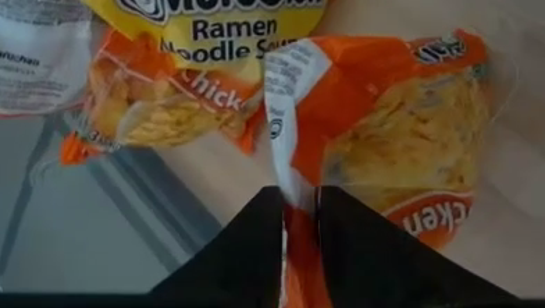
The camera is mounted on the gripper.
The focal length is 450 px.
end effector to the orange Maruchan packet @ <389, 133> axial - 1.6 cm
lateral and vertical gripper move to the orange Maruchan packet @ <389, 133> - 2.2 cm to the right, 1.4 cm up
